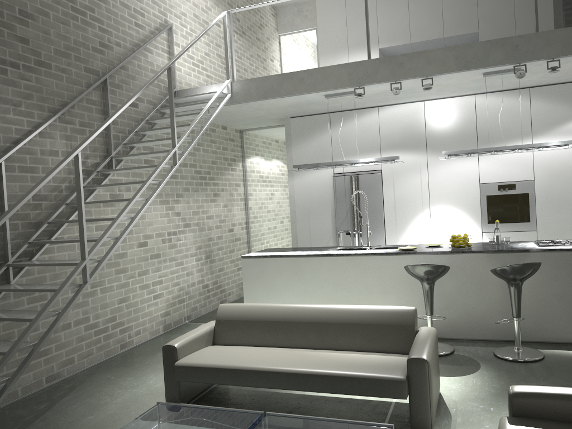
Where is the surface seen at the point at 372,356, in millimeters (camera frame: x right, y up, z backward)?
(662, -1086, -3801)

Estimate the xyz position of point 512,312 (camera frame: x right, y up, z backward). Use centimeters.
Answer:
(219, -95, -479)

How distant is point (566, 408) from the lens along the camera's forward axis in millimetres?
2547

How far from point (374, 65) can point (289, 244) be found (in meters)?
3.78

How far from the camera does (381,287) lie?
570 centimetres

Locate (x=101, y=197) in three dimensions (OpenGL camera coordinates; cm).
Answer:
(-207, 19, -557)

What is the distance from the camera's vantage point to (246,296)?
248 inches

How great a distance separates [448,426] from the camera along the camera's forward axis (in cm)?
343

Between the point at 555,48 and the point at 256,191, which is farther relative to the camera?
the point at 256,191

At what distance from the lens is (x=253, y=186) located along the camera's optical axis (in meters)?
9.00

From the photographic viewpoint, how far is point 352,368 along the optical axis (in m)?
3.49

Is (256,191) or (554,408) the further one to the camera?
(256,191)

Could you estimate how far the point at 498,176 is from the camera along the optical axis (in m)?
6.96

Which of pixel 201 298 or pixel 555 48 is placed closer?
pixel 555 48

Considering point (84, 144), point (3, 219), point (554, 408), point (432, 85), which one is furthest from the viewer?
point (432, 85)

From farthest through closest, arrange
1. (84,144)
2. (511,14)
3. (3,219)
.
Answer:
(511,14)
(84,144)
(3,219)

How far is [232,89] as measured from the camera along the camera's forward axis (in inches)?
264

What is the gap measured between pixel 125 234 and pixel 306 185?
394 cm

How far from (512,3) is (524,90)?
2.86m

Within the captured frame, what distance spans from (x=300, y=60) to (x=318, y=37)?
112 centimetres

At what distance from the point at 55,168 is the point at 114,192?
1972 mm

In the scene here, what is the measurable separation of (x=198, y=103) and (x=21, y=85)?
2.17 metres

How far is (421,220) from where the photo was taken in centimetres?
735
